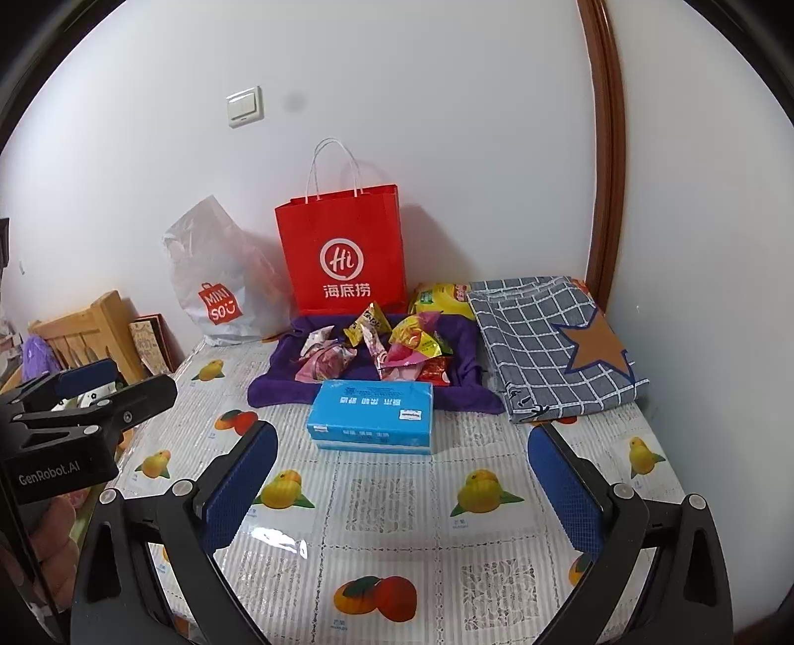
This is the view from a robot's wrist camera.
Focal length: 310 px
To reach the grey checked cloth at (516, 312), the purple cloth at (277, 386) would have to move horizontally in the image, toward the right.
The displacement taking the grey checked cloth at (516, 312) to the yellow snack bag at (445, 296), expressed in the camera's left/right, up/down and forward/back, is 13.8 centimeters left, 3.4 centimeters up and 4.9 centimeters forward.
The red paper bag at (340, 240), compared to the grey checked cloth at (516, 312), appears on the left side in the image.
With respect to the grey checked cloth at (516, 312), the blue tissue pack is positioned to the left in the frame.
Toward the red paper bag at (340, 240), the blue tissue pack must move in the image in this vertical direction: up.
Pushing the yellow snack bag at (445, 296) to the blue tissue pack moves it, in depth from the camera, closer
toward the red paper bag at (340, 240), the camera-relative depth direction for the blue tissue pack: farther
